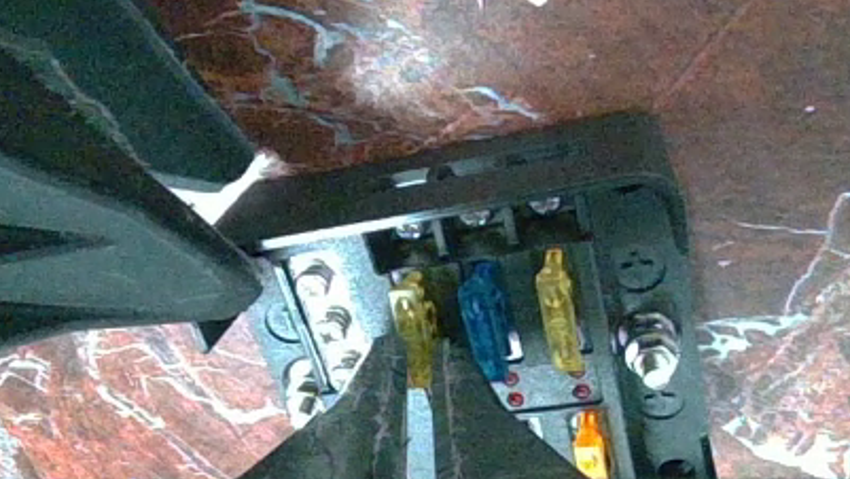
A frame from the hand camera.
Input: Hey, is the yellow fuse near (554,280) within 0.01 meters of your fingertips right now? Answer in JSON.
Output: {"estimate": false}
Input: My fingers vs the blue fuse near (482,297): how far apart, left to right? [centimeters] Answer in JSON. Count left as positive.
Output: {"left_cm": -1.4}
